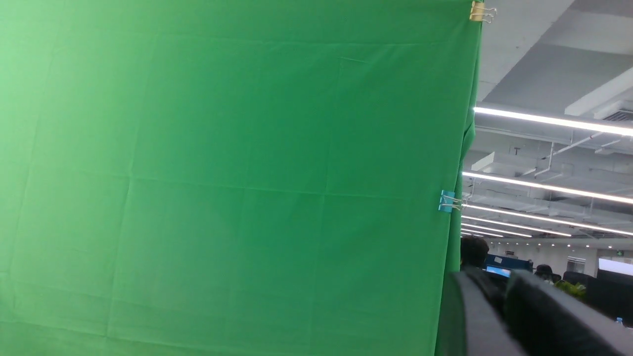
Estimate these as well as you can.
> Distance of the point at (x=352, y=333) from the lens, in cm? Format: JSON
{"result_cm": 63.4}
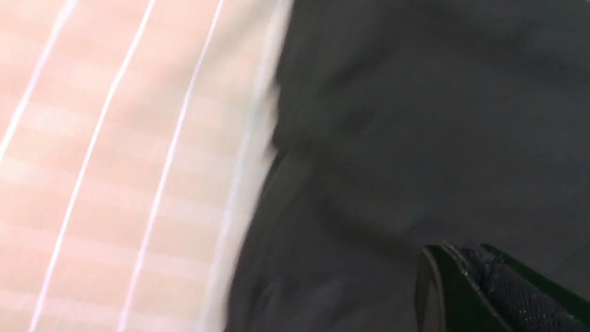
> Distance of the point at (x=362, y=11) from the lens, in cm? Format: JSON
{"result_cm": 38.0}
